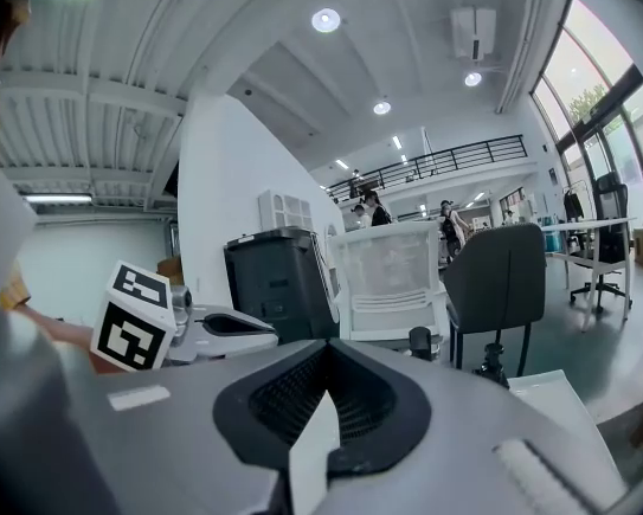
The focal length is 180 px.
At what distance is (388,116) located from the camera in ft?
14.548

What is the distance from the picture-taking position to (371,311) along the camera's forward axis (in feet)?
2.486

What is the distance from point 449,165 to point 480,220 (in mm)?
2319

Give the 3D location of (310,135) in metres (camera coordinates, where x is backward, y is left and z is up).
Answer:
(-5.819, 0.421, 4.505)

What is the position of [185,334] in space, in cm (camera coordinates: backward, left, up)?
(-16.1, 14.9, -8.4)

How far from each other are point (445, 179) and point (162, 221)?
714.9 centimetres

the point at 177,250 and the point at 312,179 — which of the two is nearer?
the point at 177,250

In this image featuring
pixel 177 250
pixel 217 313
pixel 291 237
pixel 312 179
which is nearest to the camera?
pixel 217 313

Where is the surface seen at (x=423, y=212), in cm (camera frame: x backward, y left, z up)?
(-534.3, -338.7, 149.3)

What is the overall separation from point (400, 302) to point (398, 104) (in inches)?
243.11

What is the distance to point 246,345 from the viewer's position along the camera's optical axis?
0.630 ft

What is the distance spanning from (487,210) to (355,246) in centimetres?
688.0

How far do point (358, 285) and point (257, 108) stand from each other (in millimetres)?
6131

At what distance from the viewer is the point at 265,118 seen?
188.65 inches

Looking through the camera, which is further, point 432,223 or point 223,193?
point 223,193

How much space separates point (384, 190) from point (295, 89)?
154.88 inches

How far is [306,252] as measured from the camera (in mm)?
1140

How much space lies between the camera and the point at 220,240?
111.4 centimetres

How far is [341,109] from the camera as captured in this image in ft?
15.386

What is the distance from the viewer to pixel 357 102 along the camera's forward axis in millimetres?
4284

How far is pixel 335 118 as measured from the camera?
5.105 m

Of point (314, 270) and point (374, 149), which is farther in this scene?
point (374, 149)

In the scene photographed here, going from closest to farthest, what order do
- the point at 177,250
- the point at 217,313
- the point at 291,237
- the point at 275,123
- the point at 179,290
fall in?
the point at 179,290, the point at 217,313, the point at 291,237, the point at 177,250, the point at 275,123
